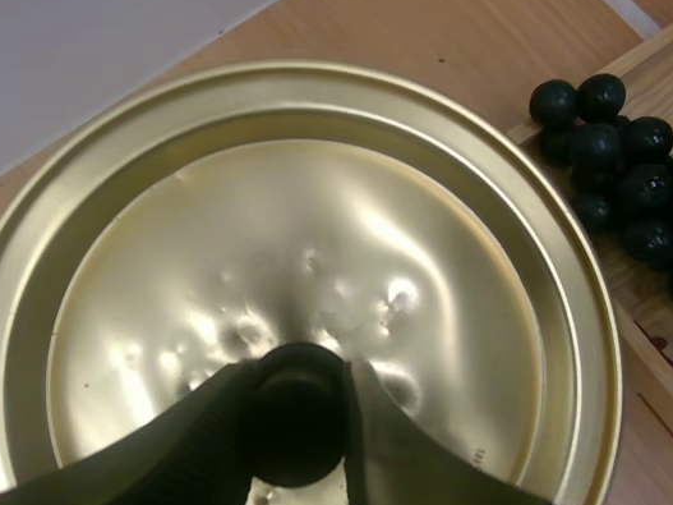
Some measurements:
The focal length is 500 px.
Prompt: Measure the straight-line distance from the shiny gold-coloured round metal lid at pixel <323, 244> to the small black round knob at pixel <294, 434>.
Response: approx 2.4 inches

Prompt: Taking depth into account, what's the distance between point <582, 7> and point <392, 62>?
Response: Roughly 4.3 inches in a straight line.

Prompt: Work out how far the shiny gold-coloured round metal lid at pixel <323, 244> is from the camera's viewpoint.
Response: 6.0 inches.

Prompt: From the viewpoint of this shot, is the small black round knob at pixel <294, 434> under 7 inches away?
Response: yes

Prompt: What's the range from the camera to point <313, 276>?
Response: I'd estimate 6.0 inches.

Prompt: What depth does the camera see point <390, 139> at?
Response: It's about 6.1 inches away.

